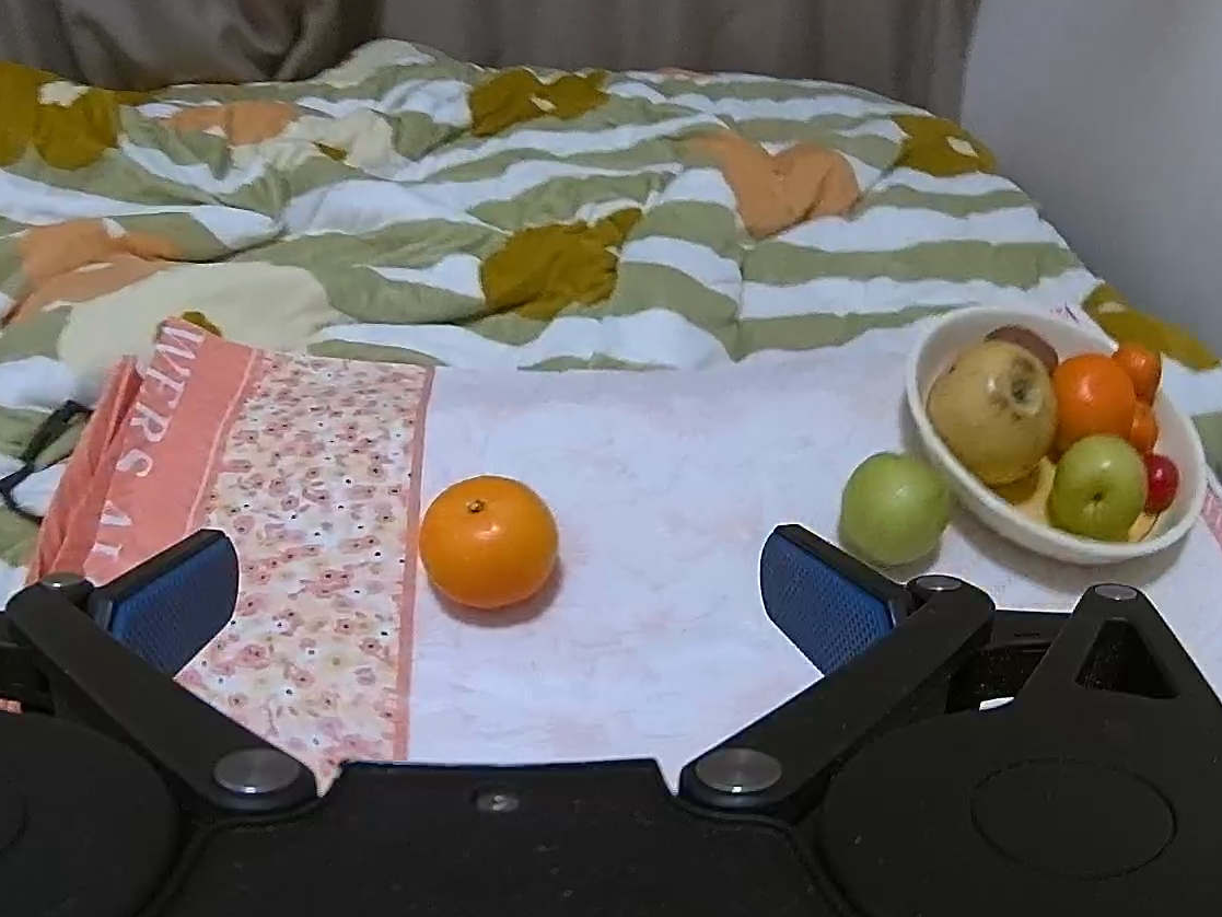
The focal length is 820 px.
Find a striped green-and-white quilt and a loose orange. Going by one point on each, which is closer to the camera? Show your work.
Striped green-and-white quilt: at (390, 201), depth ≈ 95.1 cm
Loose orange: at (488, 543), depth ≈ 32.8 cm
Compare the depths: 32.8 < 95.1
Answer: loose orange
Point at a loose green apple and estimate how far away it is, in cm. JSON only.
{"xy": [895, 508], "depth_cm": 32.9}
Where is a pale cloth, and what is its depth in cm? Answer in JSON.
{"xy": [674, 464], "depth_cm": 41.1}
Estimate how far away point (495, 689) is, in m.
0.32
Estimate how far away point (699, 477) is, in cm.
40.3
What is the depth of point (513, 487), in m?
0.35
